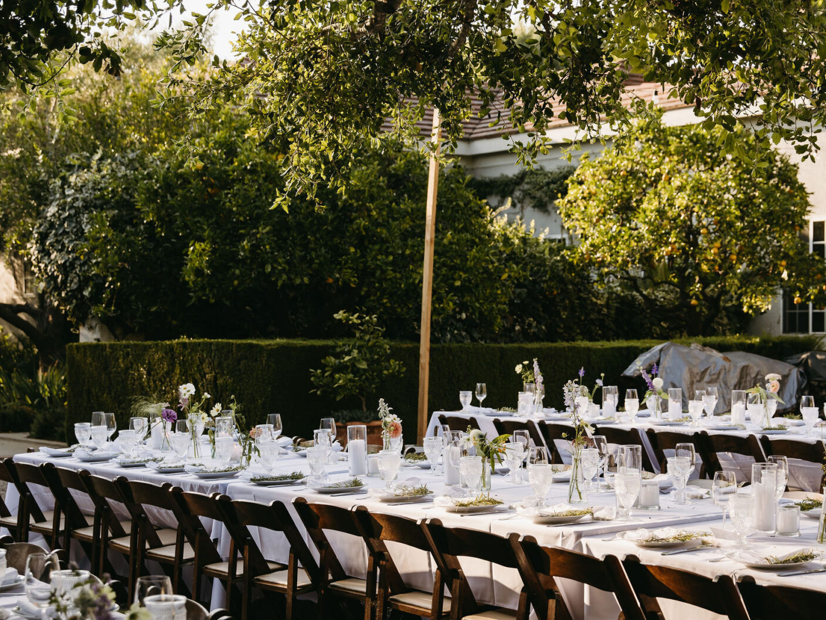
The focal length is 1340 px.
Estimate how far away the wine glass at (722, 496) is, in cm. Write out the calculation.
Edge pixels: (721, 470), (725, 521)
Actual size ≈ 22.3 cm
Apparent size = √((725 − 721)² + (521 − 470)²) = 51 px
Depth = focal length × actual size ÷ apparent size = 1340 × 22.3 ÷ 51 = 585.9 cm
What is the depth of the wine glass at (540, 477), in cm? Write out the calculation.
Edge pixels: (535, 446), (542, 507)
Actual size ≈ 27.8 cm
Apparent size = √((542 − 535)² + (507 − 446)²) = 61 px
Depth = focal length × actual size ÷ apparent size = 1340 × 27.8 ÷ 61 = 610.7 cm
